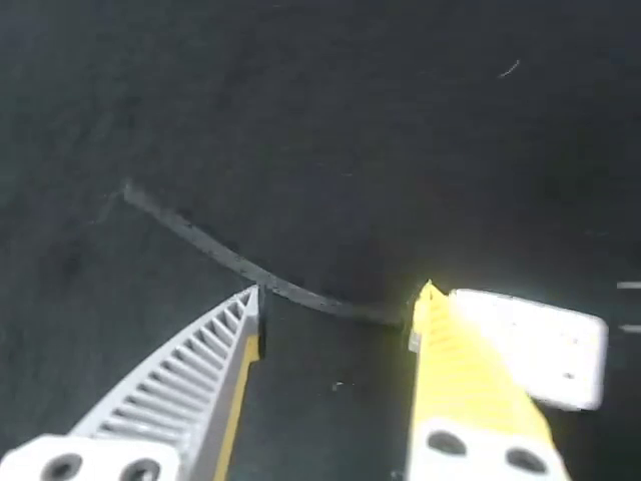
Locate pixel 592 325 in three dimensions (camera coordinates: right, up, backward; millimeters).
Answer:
(92, -30, -148)

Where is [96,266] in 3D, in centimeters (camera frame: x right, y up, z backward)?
(-8.8, -1.4, -19.0)

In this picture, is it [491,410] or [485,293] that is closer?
[491,410]

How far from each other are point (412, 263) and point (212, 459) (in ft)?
0.387

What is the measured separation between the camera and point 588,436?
153 millimetres

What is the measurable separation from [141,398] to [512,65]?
0.198m

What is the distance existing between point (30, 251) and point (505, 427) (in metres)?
0.193

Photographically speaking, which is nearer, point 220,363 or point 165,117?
point 220,363

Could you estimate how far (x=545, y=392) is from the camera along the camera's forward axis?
0.142m

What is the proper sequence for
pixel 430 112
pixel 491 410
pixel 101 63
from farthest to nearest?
pixel 101 63 > pixel 430 112 > pixel 491 410

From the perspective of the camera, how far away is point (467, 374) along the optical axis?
89 millimetres

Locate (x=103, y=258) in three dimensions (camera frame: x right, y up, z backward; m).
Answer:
(-0.085, -0.010, -0.190)

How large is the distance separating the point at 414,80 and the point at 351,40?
36 mm

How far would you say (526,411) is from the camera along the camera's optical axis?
80 millimetres

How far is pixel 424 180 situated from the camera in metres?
0.189

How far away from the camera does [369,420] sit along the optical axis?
163 mm

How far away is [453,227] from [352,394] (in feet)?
0.246

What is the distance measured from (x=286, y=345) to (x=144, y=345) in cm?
5.6

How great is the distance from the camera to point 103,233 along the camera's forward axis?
19.4 cm

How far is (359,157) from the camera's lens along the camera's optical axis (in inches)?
7.66

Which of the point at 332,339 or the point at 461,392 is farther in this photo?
the point at 332,339

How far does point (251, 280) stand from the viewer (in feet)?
0.597

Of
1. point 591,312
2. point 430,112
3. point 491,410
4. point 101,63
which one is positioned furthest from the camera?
point 101,63
